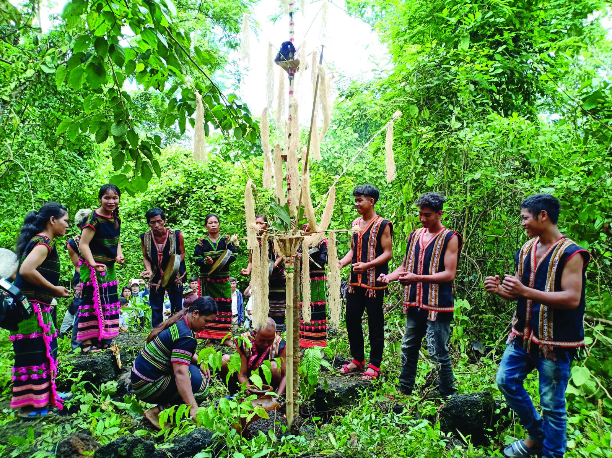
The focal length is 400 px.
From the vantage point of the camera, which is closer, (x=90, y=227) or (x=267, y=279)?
(x=267, y=279)

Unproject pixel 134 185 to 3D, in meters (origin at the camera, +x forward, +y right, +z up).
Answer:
(1.87, -0.80, 0.20)

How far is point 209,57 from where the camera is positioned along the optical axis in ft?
7.14

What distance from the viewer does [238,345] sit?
10.7ft

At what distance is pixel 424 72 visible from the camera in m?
5.00

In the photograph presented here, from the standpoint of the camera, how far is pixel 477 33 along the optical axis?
5.33 m

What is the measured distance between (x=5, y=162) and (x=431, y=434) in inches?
220

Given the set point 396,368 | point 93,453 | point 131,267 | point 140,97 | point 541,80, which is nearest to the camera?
point 93,453

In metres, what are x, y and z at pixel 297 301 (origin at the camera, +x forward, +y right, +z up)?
(2.51, -0.05, -0.46)

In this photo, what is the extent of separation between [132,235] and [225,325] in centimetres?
371

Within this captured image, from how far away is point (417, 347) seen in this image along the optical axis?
11.1ft

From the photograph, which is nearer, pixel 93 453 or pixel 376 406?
pixel 93 453

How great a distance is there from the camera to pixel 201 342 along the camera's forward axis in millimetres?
5035

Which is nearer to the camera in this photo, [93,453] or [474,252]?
[93,453]

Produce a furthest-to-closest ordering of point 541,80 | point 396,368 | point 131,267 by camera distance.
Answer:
point 131,267 → point 541,80 → point 396,368

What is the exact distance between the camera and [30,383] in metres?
3.19

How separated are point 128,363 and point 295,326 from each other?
9.85 ft

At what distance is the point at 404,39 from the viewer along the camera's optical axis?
236 inches

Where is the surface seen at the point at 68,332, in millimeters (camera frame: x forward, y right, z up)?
(5273, -3135, -1374)

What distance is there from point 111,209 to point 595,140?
182 inches

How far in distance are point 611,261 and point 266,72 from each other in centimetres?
345

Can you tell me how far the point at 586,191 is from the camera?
3318 millimetres

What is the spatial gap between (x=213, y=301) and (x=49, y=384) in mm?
1527
